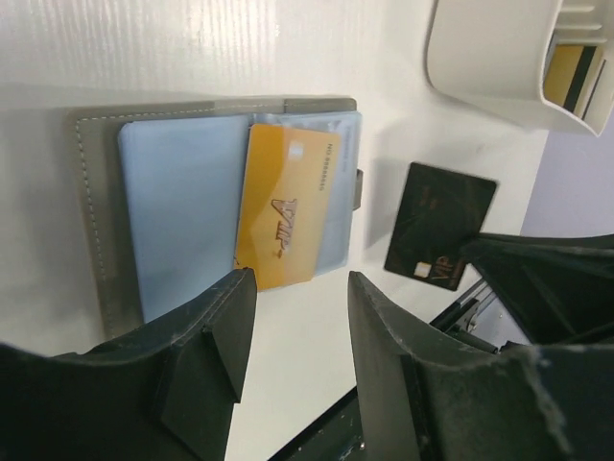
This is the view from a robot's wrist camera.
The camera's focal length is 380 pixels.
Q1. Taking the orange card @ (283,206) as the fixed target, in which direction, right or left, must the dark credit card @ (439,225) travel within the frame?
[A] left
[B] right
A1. A

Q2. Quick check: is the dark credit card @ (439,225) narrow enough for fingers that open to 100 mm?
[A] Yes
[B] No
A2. A

